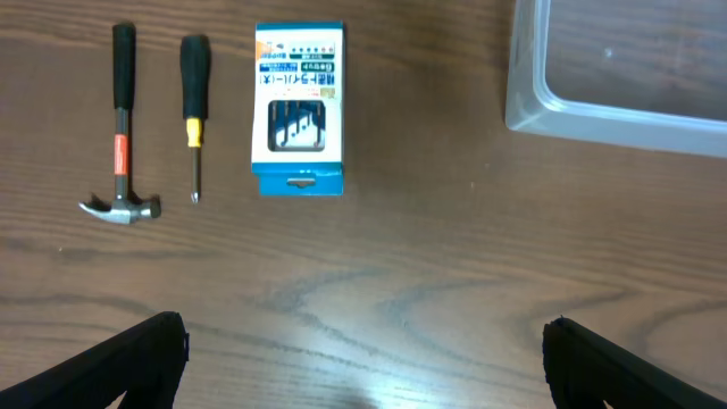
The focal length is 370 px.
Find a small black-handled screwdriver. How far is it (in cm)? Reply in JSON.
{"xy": [195, 55], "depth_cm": 32.8}
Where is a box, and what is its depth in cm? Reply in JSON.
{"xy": [299, 47], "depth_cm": 31.5}
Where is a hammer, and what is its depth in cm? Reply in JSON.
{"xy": [125, 210], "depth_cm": 31.9}
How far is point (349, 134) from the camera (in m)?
0.332
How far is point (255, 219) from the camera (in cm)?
33.0
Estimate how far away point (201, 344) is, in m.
0.324
